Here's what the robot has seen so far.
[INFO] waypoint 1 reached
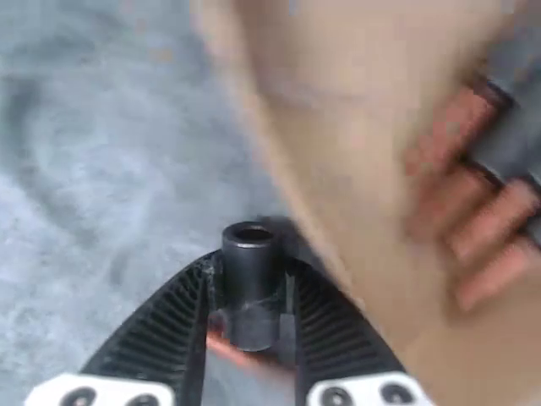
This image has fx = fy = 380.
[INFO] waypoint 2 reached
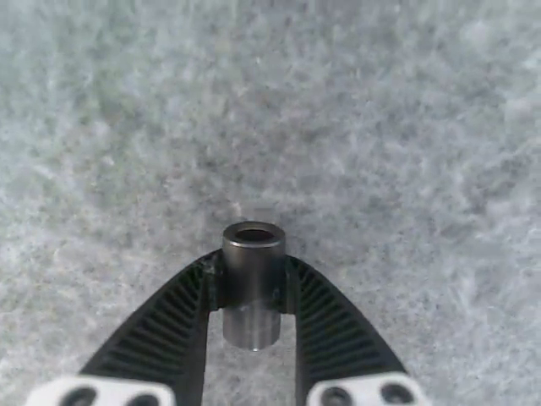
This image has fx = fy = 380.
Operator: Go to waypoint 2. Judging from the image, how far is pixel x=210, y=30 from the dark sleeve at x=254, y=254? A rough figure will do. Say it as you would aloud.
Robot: Seven centimetres
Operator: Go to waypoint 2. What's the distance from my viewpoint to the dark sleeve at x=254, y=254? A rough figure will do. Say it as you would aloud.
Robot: Eleven centimetres
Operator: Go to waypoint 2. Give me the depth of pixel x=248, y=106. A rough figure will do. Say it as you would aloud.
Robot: Twelve centimetres
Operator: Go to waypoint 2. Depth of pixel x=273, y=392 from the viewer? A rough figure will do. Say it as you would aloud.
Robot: Fourteen centimetres
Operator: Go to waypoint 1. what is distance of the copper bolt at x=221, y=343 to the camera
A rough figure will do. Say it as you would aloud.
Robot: Thirteen centimetres
